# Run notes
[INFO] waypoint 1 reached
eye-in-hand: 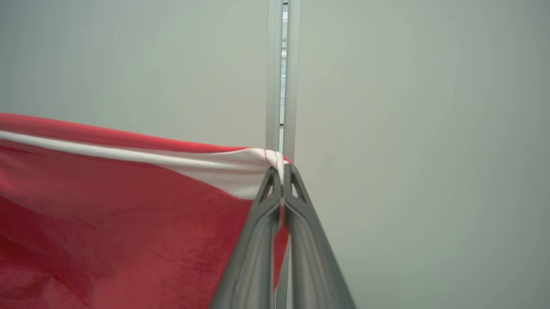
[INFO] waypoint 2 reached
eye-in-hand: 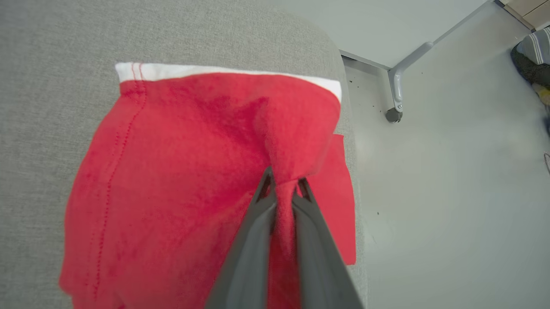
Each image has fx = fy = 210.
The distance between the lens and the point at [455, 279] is 73.8 cm.
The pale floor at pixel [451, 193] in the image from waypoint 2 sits 88.1 cm from the camera.
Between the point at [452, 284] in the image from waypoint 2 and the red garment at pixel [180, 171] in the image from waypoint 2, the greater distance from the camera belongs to the point at [452, 284] in the image from waypoint 2.
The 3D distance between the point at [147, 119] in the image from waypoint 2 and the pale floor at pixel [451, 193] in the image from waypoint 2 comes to 113.6 cm.
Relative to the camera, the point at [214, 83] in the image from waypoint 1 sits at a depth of 45.8 cm.
